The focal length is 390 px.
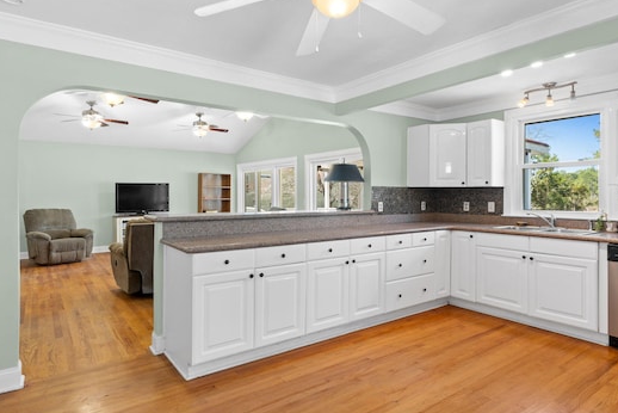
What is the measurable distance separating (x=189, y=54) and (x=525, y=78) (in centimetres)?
307

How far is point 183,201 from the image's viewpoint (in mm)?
9157

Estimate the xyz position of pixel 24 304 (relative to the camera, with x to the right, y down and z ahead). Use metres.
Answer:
(-3.07, 1.06, 4.25)

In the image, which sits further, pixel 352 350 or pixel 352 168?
pixel 352 168

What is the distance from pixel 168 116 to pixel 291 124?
2291mm

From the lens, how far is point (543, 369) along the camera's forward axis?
9.10ft

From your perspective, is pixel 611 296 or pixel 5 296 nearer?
pixel 5 296

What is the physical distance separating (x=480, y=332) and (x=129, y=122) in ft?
22.3

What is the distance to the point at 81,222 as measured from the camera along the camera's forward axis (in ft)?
25.9

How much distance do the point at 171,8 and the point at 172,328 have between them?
2.17 m

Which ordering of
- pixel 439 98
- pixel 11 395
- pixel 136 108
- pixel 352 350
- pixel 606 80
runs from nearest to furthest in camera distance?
pixel 11 395 → pixel 352 350 → pixel 606 80 → pixel 439 98 → pixel 136 108

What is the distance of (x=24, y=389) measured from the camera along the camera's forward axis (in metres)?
2.48

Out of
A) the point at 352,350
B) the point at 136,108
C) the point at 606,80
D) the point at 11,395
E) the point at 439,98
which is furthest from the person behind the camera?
the point at 136,108

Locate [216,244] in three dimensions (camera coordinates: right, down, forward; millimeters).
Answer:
(-638, 258, 2710)

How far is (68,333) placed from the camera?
344 centimetres

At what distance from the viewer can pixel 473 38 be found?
9.18 ft

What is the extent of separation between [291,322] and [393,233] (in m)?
1.32

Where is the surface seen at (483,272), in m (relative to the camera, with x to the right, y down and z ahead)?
(1.77, 0.67, 3.98)

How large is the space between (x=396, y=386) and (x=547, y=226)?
2.69m

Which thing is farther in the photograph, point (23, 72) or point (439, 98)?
point (439, 98)

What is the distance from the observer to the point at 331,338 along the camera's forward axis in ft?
11.0

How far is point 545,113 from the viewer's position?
416cm

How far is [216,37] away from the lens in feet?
9.12
